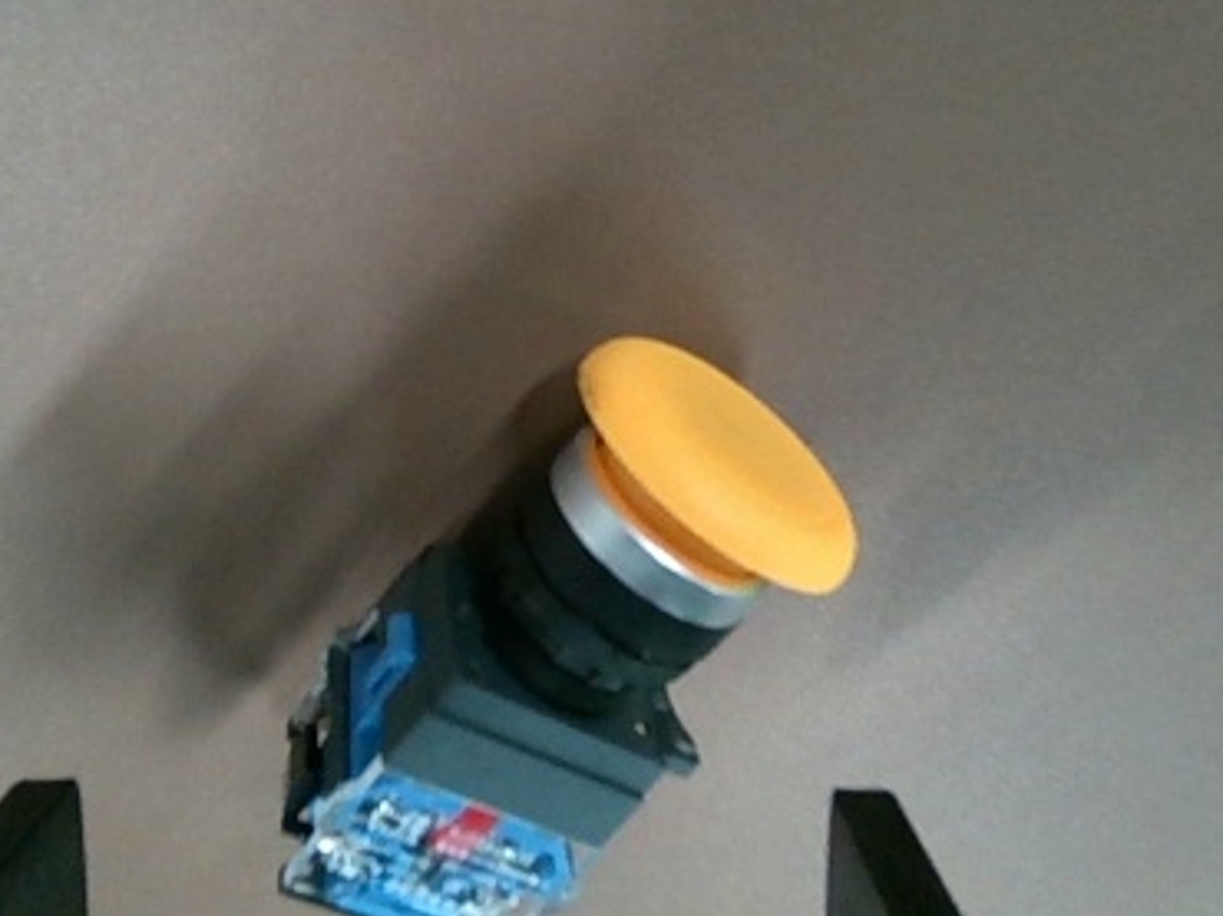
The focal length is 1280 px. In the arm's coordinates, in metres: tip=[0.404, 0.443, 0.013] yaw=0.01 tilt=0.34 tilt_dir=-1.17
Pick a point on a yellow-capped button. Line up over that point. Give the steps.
Yellow-capped button: at (599, 629)
Spot straight below the gripper: (469, 818)
Gap right in the image: about 0.014 m
Gap up in the image: about 0.039 m
Image right, in the arm's axes = (cos(yaw), sin(yaw)) = (cos(0.01), sin(0.01)) = (1.000, 0.010)
Image up, in the arm's axes = (-sin(yaw), cos(yaw)) = (-0.010, 1.000)
Move = gap right * image right + gap up * image up = 0.014 * (1.000, 0.010) + 0.039 * (-0.010, 1.000) = (0.014, 0.039) m
Target = tip + move = (0.404, 0.443) + (0.014, 0.039) = (0.418, 0.482) m
Length of the move = sqrt(0.014^2 + 0.039^2) = 0.041 m
Already lined up (within 0.02 m)? 0.041 >= 0.02, so no
